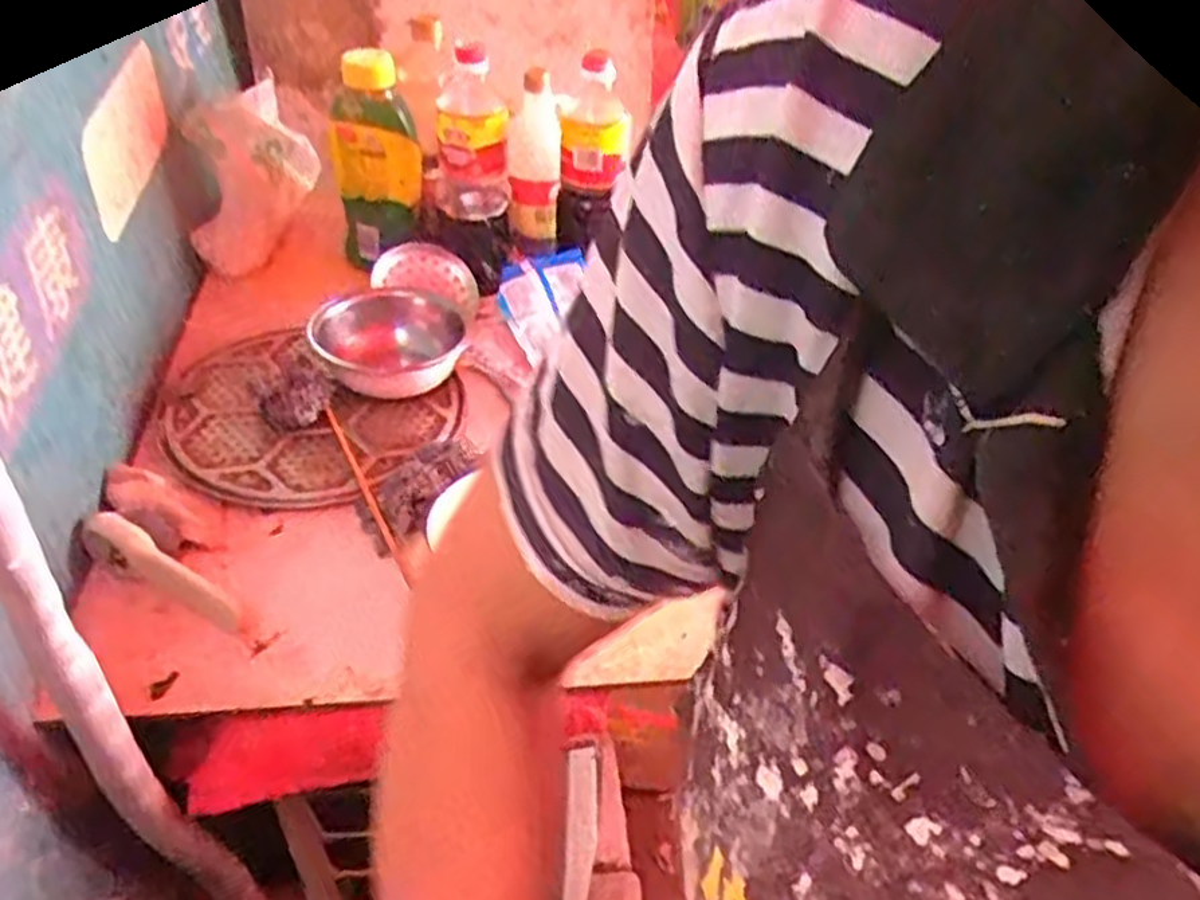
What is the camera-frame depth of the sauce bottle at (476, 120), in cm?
92.6
